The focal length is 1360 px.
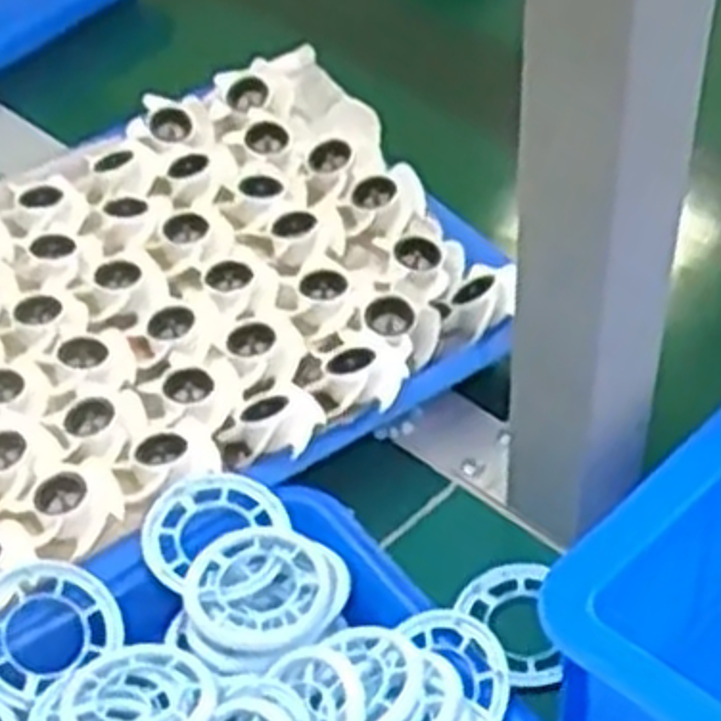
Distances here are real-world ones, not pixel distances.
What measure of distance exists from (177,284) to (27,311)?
7.0 cm

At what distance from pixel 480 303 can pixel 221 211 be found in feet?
0.477

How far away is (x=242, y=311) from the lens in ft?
2.076

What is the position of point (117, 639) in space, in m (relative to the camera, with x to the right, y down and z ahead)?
(-0.094, 0.107, 0.515)

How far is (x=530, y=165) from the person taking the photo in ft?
1.495

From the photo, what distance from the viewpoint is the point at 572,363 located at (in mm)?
491

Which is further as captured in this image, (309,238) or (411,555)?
(309,238)

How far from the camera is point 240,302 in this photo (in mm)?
637

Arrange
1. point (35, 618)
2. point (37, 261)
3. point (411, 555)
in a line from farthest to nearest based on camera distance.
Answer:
1. point (37, 261)
2. point (411, 555)
3. point (35, 618)

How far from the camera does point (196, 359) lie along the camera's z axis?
1.998 ft

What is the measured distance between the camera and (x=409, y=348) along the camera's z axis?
0.612 m

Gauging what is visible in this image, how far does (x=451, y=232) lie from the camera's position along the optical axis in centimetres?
67.1

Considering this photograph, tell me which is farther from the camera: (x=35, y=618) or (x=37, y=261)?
(x=37, y=261)

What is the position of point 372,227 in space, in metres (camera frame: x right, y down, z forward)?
(0.006, -0.063, 0.671)

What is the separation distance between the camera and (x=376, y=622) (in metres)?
0.510

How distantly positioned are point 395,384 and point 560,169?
0.172 metres

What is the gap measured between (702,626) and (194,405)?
9.16 inches

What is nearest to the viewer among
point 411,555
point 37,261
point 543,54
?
point 543,54

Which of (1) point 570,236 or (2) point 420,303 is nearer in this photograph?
(1) point 570,236

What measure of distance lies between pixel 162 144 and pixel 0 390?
0.185m

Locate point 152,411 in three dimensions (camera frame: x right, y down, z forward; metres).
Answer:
(-0.090, 0.022, 0.592)

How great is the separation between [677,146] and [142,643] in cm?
26.3

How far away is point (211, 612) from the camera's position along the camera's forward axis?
517 mm
